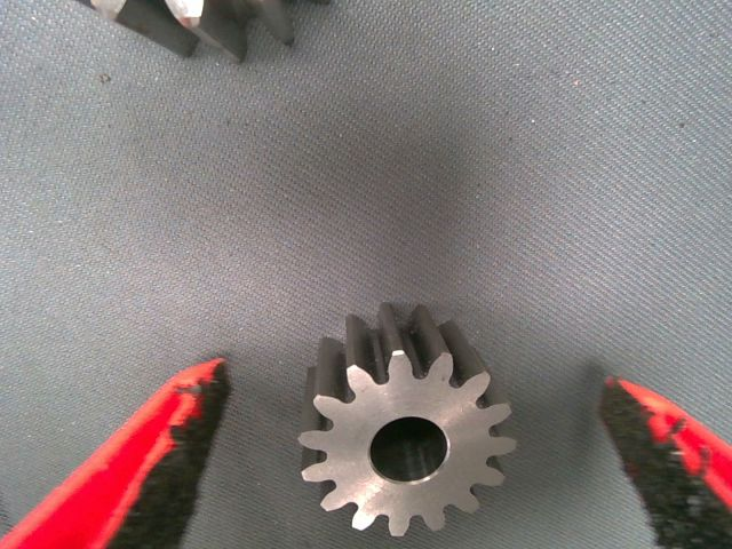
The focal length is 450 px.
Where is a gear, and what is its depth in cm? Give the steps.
Pixel: (405, 448)
Edges: (305, 478), (485, 369)
Apparent size = sqrt((485 - 305)^2 + (478 - 369)^2) = 210 px
Actual size: about 4.0 cm
Depth = focal length * actual size / apparent size = 450 * 4.0 / 210 = 8.6 cm
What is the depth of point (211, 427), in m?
0.084
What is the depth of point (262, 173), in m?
0.091
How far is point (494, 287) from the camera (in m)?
0.103
